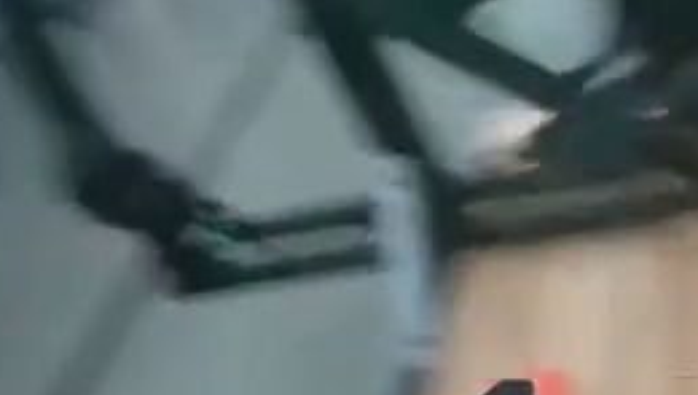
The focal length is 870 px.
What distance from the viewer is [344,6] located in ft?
1.914

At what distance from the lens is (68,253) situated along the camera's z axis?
282.1cm

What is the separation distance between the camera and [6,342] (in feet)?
8.502

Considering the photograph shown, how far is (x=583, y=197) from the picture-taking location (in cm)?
65.0

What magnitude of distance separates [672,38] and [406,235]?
13.11 inches

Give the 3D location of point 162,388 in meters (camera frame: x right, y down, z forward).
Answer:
(-0.411, 0.438, 2.091)

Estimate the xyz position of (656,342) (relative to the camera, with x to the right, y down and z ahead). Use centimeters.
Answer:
(19.8, 9.3, 53.4)

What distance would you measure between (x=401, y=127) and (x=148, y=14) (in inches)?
149.26

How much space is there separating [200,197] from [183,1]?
11.645ft

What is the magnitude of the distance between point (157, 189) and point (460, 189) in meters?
0.242

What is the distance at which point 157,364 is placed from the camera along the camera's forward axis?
2.176m

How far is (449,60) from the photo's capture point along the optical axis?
0.590m

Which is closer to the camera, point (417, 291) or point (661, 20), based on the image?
point (661, 20)

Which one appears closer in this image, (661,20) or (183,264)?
(661,20)

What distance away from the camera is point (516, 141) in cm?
73.6

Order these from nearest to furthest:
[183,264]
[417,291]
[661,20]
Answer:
[661,20], [417,291], [183,264]

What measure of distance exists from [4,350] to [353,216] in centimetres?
207.1

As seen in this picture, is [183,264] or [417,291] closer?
[417,291]

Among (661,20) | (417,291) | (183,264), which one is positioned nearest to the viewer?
(661,20)

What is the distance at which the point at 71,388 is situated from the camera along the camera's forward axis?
89.58 inches

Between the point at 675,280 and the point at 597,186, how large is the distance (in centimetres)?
11.3

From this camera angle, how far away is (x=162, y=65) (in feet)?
12.138

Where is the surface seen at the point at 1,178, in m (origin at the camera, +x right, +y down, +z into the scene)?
(-1.207, -0.055, 3.467)
